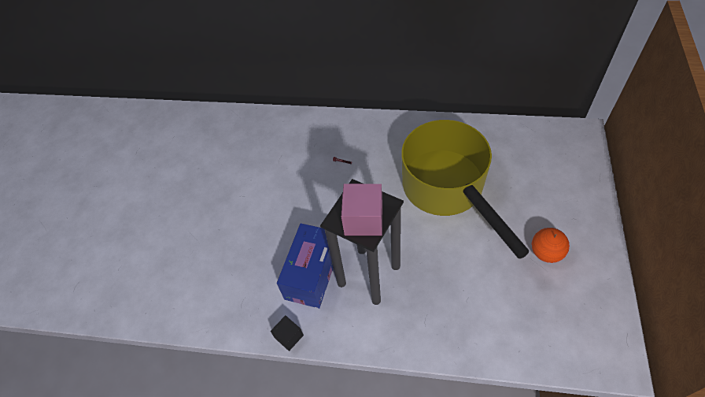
What's the distance to the block at pixel (362,209) from the camera position?
Options: 705 mm | 3266 mm | 1517 mm
Answer: 705 mm
Less than 660 mm from the camera: is that where the box at pixel (306,267) is?
Options: No | Yes
Answer: No
How far away does the cube at pixel (287,332) sit from the point where this was shot?
Options: 1431 mm | 859 mm | 2385 mm
Answer: 859 mm
I'd like the distance from the camera to the pot at pixel (452,167).
Options: 568 mm | 1065 mm
Answer: 1065 mm
i need the depth for the point at (288,59)
Options: 1233 mm | 2861 mm | 1878 mm
Answer: 1233 mm
What's the camera's distance to the point at (467,132)?
Options: 1642 mm | 1020 mm
Answer: 1020 mm
Report the depth value at the point at (286,231).
Options: 269 mm | 522 mm | 1960 mm | 1012 mm
Answer: 1012 mm
Distance between the box at pixel (306,267) and the cube at pixel (287,332) please
Options: 113 mm | 202 mm | 64 mm | 36 mm
Answer: 113 mm
